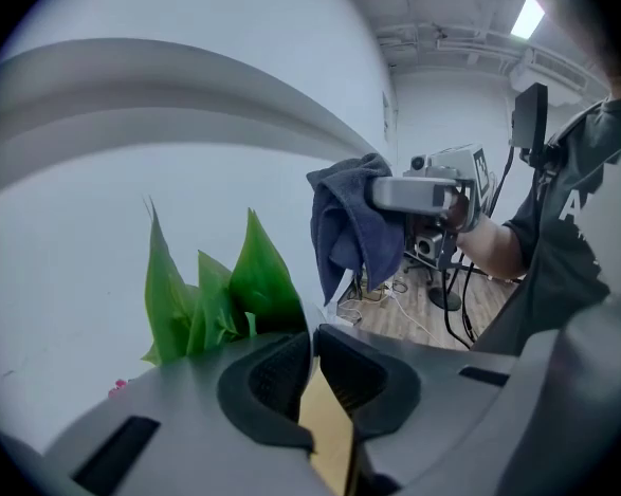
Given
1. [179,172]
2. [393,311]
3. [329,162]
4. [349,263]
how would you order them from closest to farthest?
[349,263], [179,172], [329,162], [393,311]

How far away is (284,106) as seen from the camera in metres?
0.457

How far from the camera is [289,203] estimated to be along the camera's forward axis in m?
0.685

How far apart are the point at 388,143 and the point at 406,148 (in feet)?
1.576

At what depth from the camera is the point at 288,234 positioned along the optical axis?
724 millimetres

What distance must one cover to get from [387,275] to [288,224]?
0.599 meters

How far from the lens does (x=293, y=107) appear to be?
0.471 meters

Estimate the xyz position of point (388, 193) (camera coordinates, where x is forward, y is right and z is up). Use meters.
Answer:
(0.114, 0.062, 0.044)

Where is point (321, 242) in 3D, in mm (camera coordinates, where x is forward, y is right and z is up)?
(141, 9, 5)

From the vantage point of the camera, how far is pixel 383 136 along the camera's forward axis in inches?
54.81

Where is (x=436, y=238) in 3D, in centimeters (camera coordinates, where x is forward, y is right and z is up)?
(15.8, 14.9, 1.2)

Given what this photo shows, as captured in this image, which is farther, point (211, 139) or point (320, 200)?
point (211, 139)

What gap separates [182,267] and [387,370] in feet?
1.657

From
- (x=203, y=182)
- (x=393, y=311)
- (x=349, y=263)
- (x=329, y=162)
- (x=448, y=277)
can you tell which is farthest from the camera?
(x=448, y=277)

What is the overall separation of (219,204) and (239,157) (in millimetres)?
166

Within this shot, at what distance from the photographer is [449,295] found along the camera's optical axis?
150.1 cm

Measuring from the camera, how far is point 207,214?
0.408 metres

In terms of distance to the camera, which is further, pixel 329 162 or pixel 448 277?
pixel 448 277

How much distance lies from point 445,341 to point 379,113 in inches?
86.77

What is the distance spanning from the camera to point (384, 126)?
4.632ft

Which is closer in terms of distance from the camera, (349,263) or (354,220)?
(354,220)

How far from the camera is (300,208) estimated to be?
0.762 metres

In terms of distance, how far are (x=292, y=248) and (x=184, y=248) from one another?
18.80 inches
